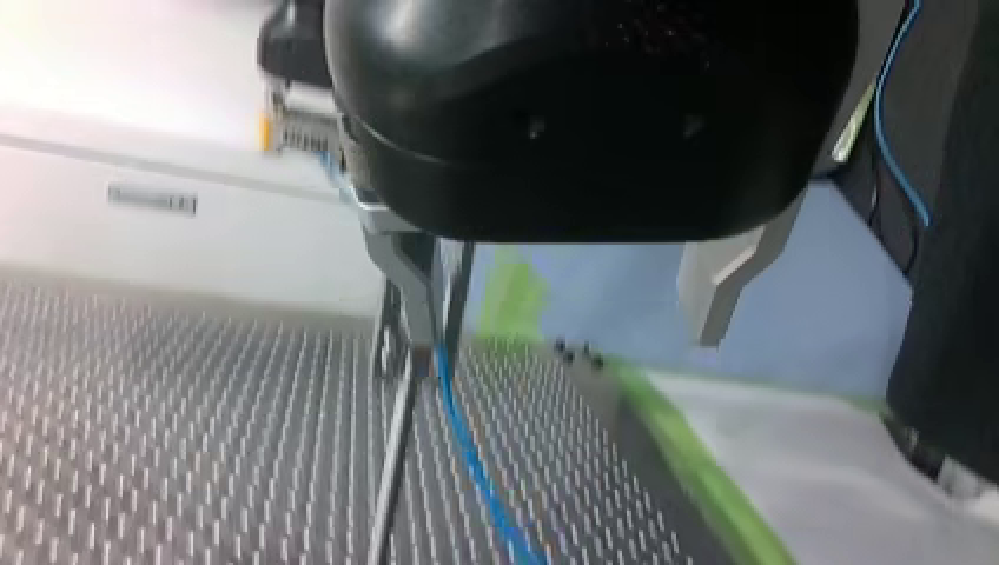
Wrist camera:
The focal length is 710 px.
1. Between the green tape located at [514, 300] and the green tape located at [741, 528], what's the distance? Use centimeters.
34.9 centimeters
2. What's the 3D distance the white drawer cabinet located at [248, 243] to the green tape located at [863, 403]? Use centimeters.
85.0 centimeters
